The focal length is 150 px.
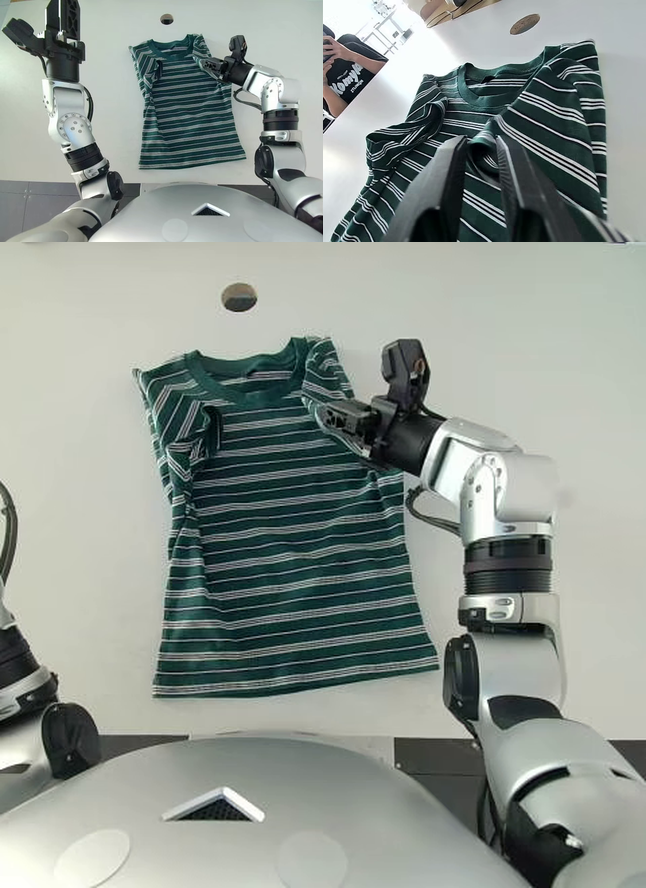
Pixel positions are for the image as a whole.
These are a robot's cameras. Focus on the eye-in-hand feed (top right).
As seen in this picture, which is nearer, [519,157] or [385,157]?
[519,157]

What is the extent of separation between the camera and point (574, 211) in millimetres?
91

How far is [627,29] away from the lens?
0.159m

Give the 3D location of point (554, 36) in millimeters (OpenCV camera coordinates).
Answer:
(98, -129, 212)

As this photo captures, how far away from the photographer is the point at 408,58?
529mm

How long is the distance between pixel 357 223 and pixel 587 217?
26.6cm

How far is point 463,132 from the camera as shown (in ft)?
0.651

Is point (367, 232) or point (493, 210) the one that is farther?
point (367, 232)

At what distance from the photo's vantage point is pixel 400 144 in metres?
0.223

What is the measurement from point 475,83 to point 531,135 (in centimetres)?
14.4

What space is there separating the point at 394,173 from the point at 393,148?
37mm

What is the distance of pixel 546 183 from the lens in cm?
6.1

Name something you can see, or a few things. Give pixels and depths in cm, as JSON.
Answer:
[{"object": "collar", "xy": [490, 86], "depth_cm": 21.0}]

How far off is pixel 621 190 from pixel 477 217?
10.5 cm

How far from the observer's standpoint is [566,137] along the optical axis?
0.380 ft

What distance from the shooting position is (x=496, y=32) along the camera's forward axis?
1.007 feet

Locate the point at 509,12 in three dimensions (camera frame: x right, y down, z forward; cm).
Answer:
(5.4, -25.0, 32.6)

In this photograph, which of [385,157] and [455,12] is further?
[455,12]
